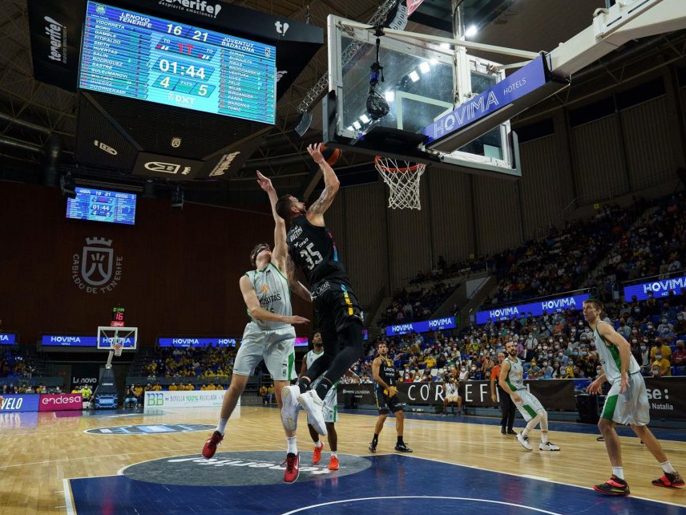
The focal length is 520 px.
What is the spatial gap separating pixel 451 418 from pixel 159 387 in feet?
47.0

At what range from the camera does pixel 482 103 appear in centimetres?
692

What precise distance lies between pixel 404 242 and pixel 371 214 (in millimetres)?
2937

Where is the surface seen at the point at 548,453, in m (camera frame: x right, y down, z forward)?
(3.26, 3.11, 8.45)

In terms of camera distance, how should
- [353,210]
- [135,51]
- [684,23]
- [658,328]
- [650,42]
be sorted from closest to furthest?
[684,23] → [135,51] → [658,328] → [650,42] → [353,210]

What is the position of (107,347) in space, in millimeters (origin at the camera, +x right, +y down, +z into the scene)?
(-12084, 4629, 26330)

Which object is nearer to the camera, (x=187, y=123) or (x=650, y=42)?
(x=187, y=123)

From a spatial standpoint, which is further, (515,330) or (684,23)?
(515,330)

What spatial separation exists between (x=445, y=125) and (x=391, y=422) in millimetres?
10325

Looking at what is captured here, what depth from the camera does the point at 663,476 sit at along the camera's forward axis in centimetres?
588

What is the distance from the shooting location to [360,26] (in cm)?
817

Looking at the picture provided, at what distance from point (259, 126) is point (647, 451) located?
8895 millimetres

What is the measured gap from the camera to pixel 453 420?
1495 cm

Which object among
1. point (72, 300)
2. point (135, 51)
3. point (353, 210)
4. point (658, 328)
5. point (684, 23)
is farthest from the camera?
point (353, 210)

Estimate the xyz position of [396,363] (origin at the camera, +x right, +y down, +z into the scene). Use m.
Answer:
(2.52, 5.05, 25.02)

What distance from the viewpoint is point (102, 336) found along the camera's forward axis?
27.4 meters

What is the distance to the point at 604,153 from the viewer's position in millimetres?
24775

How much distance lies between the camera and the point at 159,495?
5350 mm

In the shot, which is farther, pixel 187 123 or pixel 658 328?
pixel 658 328

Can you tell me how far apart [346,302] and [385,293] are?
2878 centimetres

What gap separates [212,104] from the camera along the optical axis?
9.99 metres

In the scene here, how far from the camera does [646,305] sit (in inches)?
666

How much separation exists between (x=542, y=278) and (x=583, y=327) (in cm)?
516
